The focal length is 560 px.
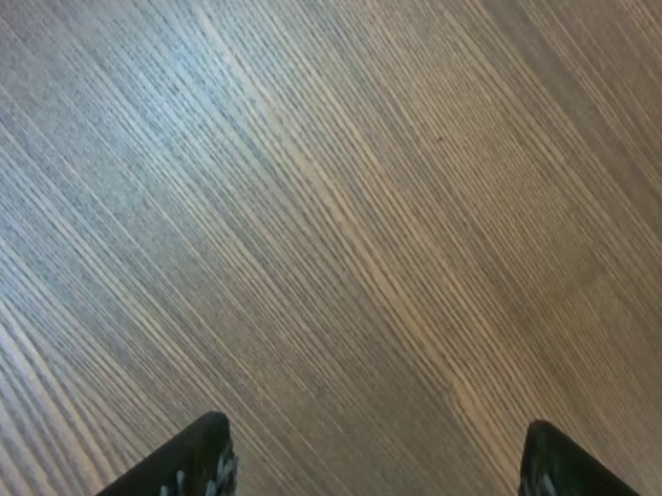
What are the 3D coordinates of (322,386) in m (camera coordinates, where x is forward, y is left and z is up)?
(0.245, 0.003, -0.060)

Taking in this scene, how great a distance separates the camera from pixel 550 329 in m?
0.26

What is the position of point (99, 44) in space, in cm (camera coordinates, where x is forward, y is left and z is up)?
(23.7, 9.4, 8.3)

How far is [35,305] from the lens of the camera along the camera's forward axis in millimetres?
234

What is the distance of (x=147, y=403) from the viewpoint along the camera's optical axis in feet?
0.78

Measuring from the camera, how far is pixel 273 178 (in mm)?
244

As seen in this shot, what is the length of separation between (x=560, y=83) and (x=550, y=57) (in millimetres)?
13

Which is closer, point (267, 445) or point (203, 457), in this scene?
point (203, 457)

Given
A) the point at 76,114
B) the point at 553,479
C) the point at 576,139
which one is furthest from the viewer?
the point at 576,139

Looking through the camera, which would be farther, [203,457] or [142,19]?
[142,19]

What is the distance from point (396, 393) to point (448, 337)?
34 mm

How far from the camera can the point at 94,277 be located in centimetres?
23.7

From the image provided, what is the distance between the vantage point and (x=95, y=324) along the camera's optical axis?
0.24 metres

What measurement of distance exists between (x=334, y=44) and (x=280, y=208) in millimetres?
76

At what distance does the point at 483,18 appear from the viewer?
0.837 ft

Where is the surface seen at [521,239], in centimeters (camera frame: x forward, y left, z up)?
(25.6, -8.9, 0.4)

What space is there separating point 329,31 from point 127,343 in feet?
0.52

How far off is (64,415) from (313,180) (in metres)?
0.14

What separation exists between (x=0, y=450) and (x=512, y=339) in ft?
0.72

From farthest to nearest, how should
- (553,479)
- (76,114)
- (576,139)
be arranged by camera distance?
(576,139), (76,114), (553,479)

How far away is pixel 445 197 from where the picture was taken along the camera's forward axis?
0.827 ft

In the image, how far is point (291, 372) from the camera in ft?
0.80

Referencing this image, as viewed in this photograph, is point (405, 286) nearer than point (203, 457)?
No
